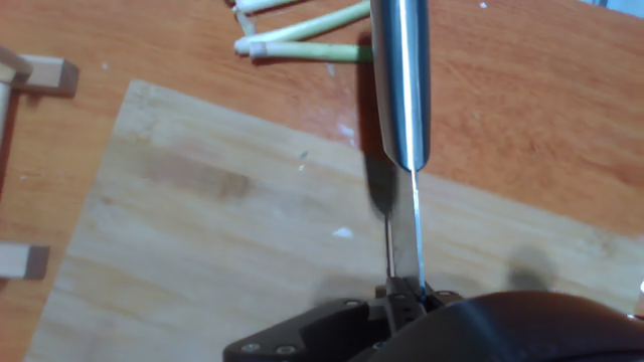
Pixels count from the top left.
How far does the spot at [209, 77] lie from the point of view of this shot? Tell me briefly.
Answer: About 12.0 inches.
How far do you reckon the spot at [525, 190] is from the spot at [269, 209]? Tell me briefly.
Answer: Best guess: 6.5 inches.
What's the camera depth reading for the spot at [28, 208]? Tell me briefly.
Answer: 11.4 inches from the camera.
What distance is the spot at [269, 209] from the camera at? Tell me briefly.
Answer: 10.9 inches, roughly.
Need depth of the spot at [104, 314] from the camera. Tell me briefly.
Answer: Somewhere near 10.5 inches.
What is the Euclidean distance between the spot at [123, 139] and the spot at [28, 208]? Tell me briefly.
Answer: It's about 3.1 inches.
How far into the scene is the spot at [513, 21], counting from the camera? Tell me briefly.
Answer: Somewhere near 12.3 inches.
